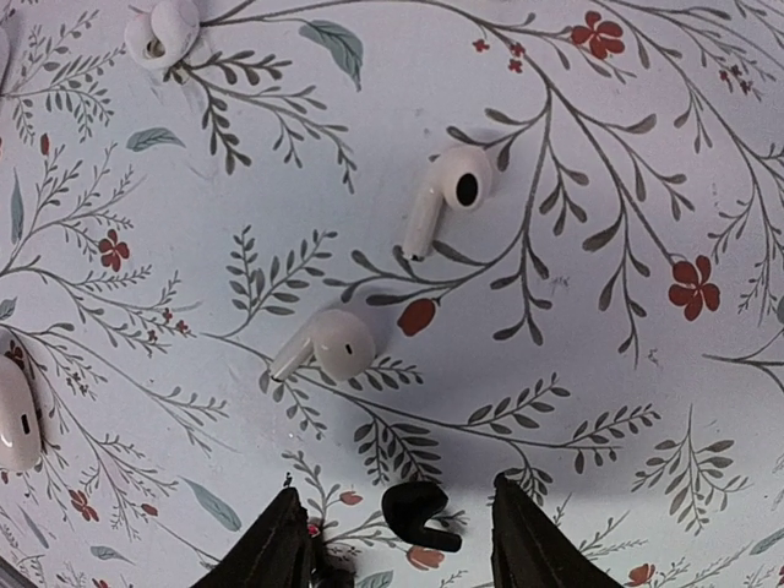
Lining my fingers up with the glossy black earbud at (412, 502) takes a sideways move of 0.4 cm to the right.
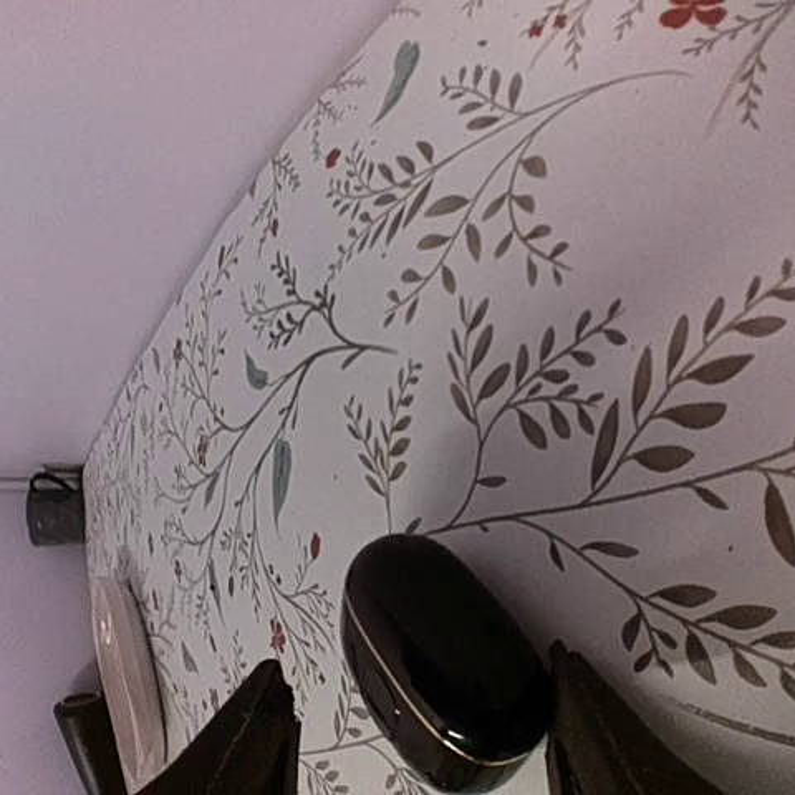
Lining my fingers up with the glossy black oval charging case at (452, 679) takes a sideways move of 0.5 cm to the right.
